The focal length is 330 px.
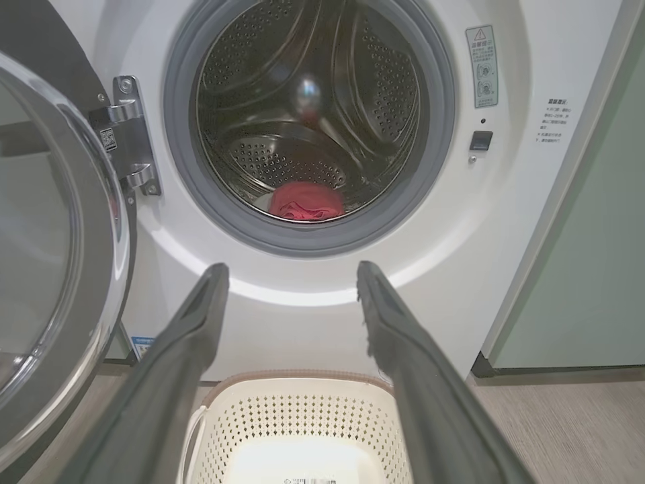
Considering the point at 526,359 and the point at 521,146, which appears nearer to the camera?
the point at 521,146

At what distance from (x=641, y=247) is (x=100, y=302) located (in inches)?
26.30

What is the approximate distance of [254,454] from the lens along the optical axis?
0.536 m

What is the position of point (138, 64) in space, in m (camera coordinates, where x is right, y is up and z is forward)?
(-0.195, 0.189, 0.329)

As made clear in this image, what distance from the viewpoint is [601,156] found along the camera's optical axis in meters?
0.393

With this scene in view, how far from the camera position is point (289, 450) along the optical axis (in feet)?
1.789

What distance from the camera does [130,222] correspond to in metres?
0.267

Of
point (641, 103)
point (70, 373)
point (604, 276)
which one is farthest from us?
point (604, 276)

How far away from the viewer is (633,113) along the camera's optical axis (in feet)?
1.203

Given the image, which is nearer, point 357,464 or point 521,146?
point 521,146

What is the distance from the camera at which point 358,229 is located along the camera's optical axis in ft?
1.504

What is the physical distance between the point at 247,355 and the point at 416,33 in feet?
1.723

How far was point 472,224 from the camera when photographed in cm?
43.7

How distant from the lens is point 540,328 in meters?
0.557

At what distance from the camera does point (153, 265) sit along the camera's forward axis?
0.459 m

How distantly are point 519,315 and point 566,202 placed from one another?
0.195 meters

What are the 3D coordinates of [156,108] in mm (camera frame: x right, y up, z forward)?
(-187, 151, 356)

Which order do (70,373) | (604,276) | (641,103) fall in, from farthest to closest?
1. (604,276)
2. (641,103)
3. (70,373)

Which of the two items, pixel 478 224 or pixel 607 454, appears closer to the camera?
pixel 478 224

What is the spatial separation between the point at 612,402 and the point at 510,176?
58.3 centimetres

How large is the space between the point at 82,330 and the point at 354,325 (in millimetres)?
373

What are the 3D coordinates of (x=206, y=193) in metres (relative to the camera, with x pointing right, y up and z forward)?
(-0.150, 0.063, 0.417)

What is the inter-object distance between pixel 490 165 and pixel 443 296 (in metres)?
0.197
